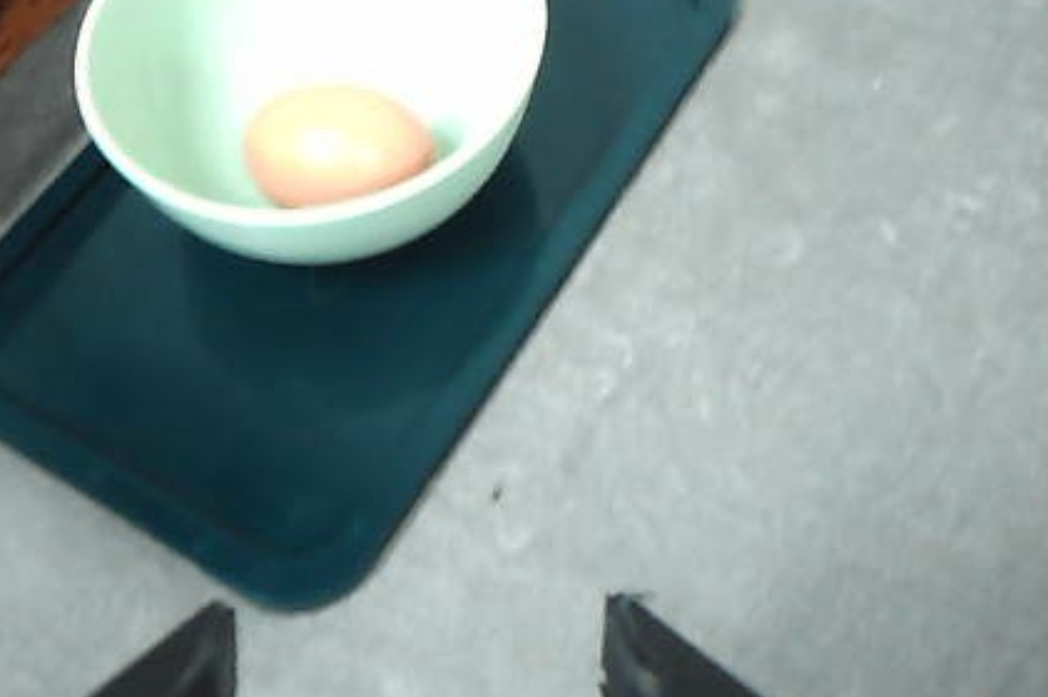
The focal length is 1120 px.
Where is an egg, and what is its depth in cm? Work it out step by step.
Pixel: (324, 143)
Opposite edges: (247, 156), (424, 127)
Apparent size = √((424 − 247)² + (156 − 127)²) = 179 px
Physical size ≈ 5.3 cm
Depth = focal length × physical size / apparent size = 1120 × 5.3 / 179 = 33.2 cm
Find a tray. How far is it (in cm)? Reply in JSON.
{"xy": [262, 411], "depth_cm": 33.0}
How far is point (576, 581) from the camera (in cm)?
30.1
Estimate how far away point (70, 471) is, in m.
0.32
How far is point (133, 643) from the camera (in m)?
0.30
